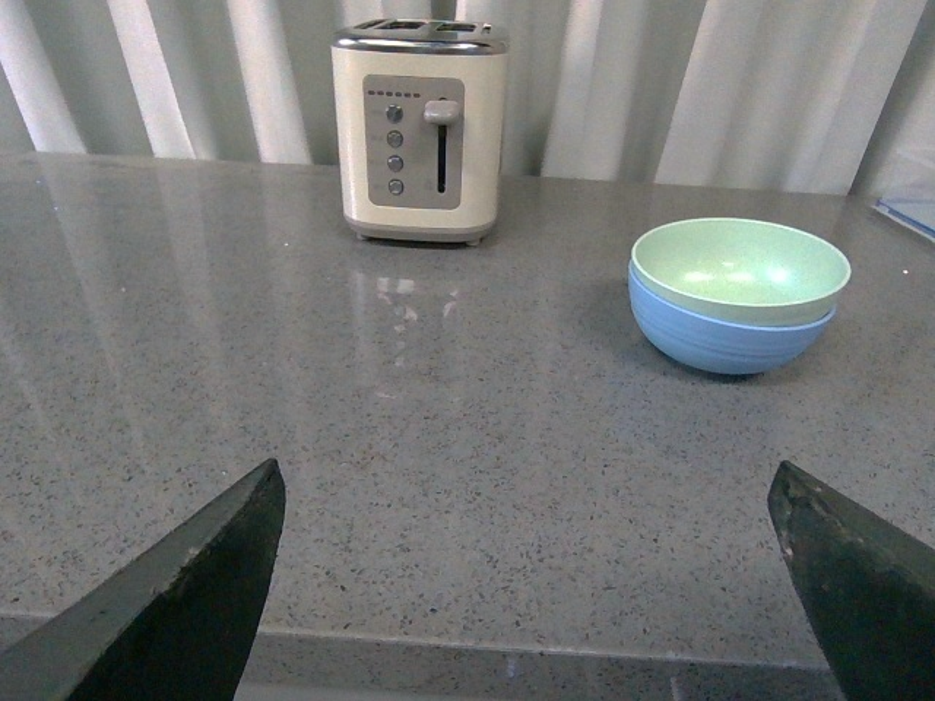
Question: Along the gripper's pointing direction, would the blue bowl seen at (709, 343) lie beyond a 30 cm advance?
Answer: Nope

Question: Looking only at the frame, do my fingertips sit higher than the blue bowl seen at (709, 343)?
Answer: Nope.

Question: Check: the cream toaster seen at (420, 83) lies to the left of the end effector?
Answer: Yep

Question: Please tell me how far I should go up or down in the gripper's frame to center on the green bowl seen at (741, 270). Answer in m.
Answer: The gripper's vertical error to the green bowl seen at (741, 270), expressed in its own frame, is 0.093 m down.

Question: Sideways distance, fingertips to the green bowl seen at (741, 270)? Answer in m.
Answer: Compared with the fingertips, the green bowl seen at (741, 270) sits off to the side by 0.200 m right.

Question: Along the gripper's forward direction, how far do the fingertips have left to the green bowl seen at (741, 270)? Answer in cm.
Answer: The approach depth from the fingertips to the green bowl seen at (741, 270) is about 33.8 cm.

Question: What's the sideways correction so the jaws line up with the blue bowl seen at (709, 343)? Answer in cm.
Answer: To line the gripper up with the blue bowl seen at (709, 343), it needs to move 13.9 cm right.

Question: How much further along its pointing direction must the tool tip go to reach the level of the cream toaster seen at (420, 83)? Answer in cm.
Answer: To be level with the cream toaster seen at (420, 83), the gripper must still advance 44.1 cm.

